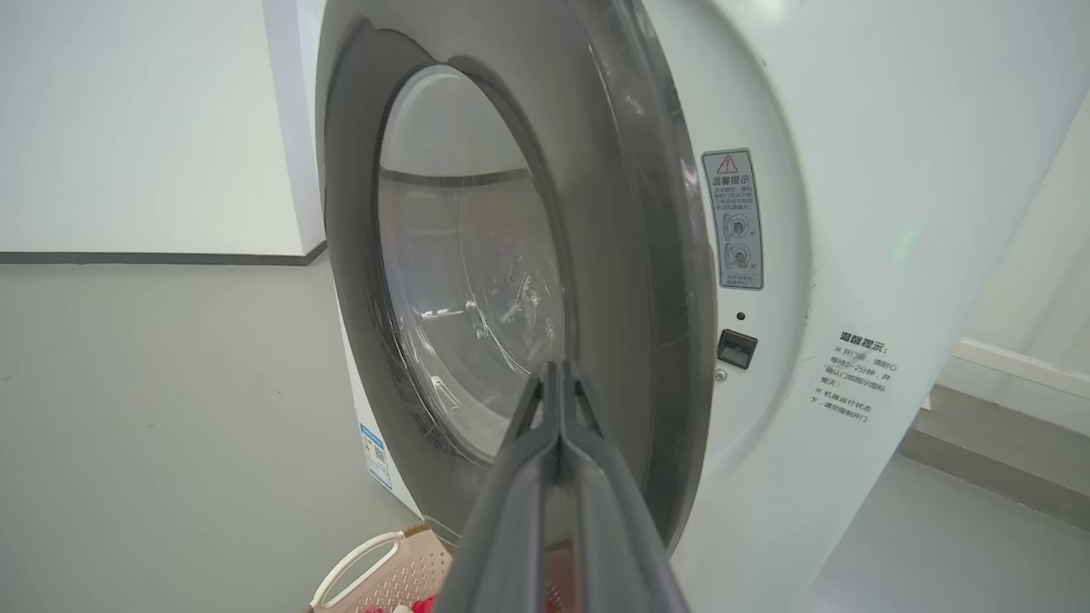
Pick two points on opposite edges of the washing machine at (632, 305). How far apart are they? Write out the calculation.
True size ≈ 50.2 cm
Opposite edges: (340, 305), (971, 305)
Size in the image = 971 - 340 = 631 px
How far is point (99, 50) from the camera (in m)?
1.09
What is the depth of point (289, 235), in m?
1.46
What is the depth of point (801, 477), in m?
0.24
